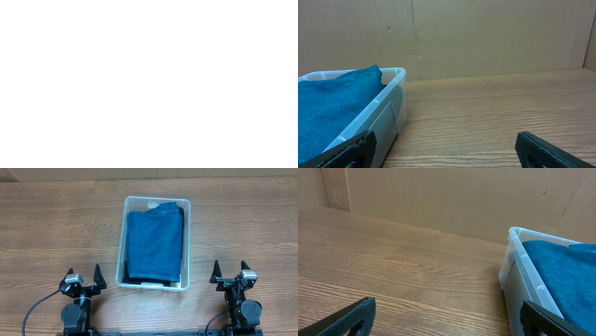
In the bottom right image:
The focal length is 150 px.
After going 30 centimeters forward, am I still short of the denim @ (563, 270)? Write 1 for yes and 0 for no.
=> 0
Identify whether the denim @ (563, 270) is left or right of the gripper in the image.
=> right
